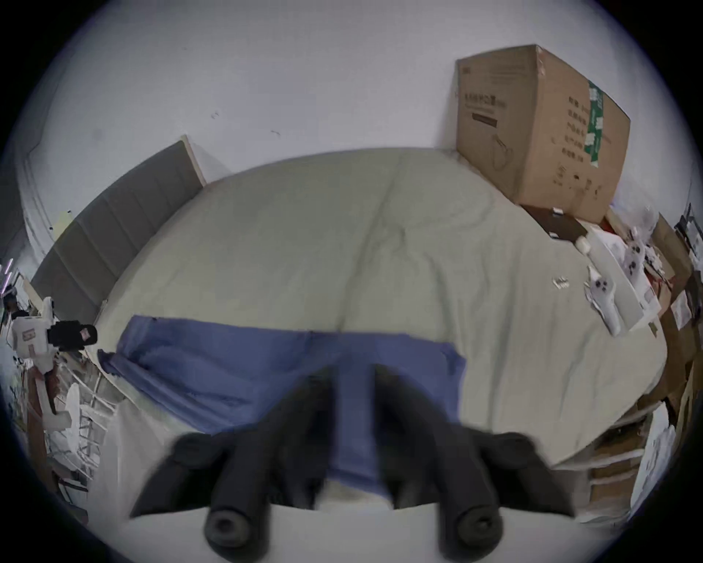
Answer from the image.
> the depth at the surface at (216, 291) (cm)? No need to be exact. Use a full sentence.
The distance between the lens and the surface at (216, 291) is 36 centimeters.
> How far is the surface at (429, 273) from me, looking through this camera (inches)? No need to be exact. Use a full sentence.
Measured from the camera, the surface at (429, 273) is 13 inches away.
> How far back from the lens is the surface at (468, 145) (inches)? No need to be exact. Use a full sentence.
The surface at (468, 145) has a depth from the camera of 27 inches.
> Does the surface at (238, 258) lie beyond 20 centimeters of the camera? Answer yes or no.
Yes
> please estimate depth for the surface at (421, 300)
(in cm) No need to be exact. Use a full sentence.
The surface at (421, 300) appears at a camera distance of 29 centimeters.
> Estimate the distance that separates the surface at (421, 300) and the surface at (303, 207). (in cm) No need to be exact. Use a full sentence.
A string stretched from the surface at (421, 300) to the surface at (303, 207) would measure 40 centimeters.
